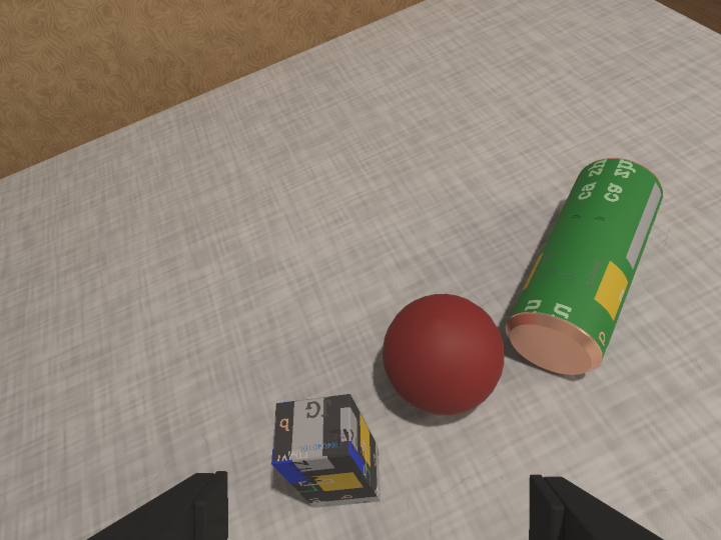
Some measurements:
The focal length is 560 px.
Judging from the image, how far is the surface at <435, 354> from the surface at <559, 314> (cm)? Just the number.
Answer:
6.8
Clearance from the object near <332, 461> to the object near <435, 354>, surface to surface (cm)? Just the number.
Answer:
2.4
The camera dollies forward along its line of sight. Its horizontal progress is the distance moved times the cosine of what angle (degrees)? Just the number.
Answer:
49
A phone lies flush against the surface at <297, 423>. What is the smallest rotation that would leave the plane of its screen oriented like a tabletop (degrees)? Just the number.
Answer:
0
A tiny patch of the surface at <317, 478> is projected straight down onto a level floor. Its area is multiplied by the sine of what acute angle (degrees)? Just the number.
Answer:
0
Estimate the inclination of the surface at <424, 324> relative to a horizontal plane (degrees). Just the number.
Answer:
9
